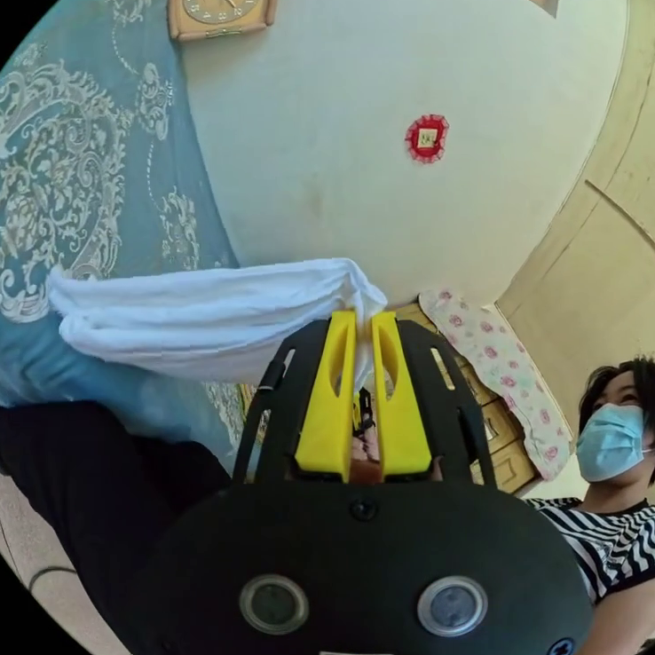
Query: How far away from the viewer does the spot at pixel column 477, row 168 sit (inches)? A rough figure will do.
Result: 47 inches
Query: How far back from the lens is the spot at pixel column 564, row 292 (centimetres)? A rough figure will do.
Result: 183 centimetres
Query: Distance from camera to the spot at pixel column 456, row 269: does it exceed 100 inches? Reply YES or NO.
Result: NO
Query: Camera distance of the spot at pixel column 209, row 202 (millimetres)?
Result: 990 millimetres
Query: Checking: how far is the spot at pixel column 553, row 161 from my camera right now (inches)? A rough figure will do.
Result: 45 inches
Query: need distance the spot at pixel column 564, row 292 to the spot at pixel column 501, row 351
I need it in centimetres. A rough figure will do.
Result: 105 centimetres
